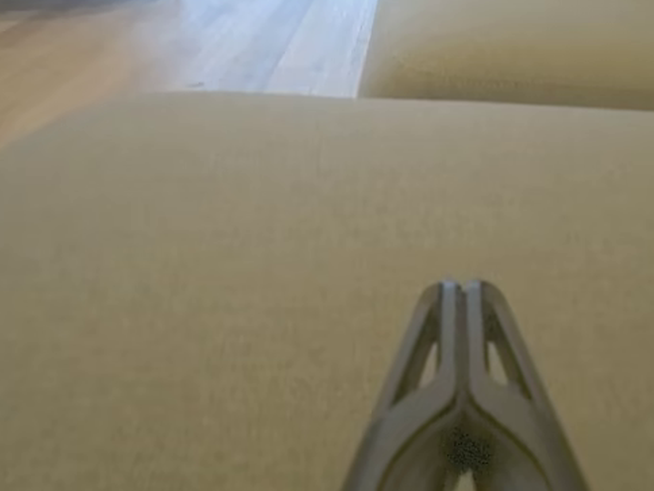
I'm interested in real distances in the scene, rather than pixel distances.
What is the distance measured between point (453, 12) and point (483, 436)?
2.692 feet

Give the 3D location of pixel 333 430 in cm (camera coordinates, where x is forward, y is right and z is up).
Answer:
(24.5, 0.3, -6.7)

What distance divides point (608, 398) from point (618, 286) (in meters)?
0.071

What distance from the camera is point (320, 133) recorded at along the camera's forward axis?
0.453m

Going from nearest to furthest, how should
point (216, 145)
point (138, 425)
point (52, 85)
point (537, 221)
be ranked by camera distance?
point (138, 425) → point (537, 221) → point (216, 145) → point (52, 85)

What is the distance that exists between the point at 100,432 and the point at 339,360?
88mm

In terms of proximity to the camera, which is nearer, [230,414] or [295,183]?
[230,414]

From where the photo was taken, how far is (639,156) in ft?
1.347

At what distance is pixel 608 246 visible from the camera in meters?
0.323

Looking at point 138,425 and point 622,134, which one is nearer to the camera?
point 138,425

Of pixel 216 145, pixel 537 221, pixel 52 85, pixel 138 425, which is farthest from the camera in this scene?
pixel 52 85

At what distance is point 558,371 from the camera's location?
0.259m

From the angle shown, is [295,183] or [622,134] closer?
[295,183]

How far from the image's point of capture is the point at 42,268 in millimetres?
336

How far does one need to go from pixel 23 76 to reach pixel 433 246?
5.076 feet

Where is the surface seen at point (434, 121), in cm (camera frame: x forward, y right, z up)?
(47.0, 7.7, 8.9)

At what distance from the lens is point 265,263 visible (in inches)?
12.80

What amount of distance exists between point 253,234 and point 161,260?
0.146 feet

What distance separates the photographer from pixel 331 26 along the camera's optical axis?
205.3 centimetres

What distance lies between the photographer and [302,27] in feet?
6.686

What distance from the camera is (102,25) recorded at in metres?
1.998

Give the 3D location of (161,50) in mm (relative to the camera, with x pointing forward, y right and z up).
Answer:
(1817, -418, 505)

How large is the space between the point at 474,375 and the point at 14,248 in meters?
0.321
